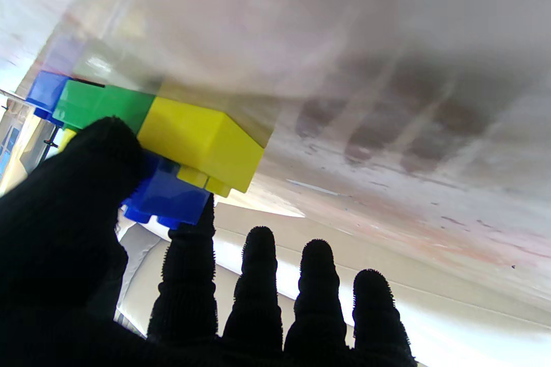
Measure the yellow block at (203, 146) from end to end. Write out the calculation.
Physical size ≈ 4.0 cm
Endpoints: (144, 120), (255, 169)
Size in pixels = sqrt((255 - 144)^2 + (169 - 120)^2) = 121 px
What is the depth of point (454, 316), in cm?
35.5
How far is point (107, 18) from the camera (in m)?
0.055
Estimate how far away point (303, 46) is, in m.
0.039
